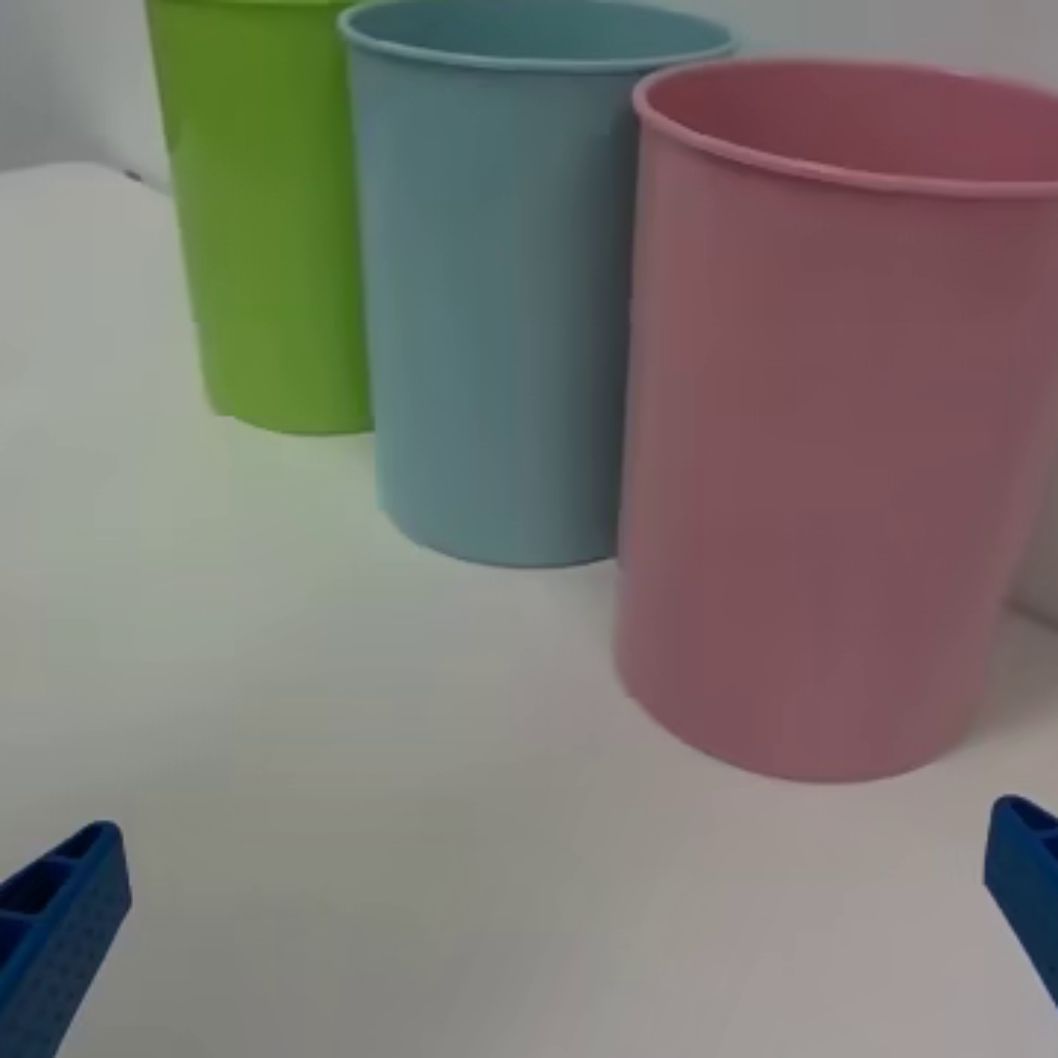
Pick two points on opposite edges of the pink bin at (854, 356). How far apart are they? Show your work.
True size ≈ 26.0 cm
Edge pixels: (873, 775), (900, 66)
Apparent size = √((900 - 873)² + (775 - 66)²) = 710 px
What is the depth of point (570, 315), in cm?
45.7
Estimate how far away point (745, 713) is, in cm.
41.2
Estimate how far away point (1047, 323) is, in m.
0.327
